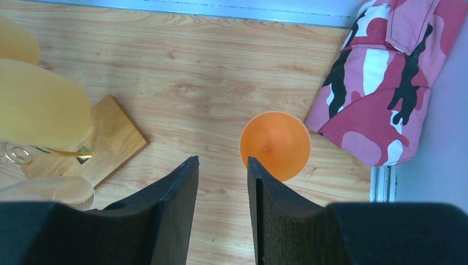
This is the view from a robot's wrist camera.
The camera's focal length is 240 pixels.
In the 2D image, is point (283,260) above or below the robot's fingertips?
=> In the 2D image, point (283,260) is below the robot's fingertips.
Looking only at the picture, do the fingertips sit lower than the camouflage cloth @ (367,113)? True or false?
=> True.
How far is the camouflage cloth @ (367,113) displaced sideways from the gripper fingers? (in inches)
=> The lateral move that lines the hand up with the camouflage cloth @ (367,113) is 8.8 in right.
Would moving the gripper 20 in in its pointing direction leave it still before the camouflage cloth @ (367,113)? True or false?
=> False
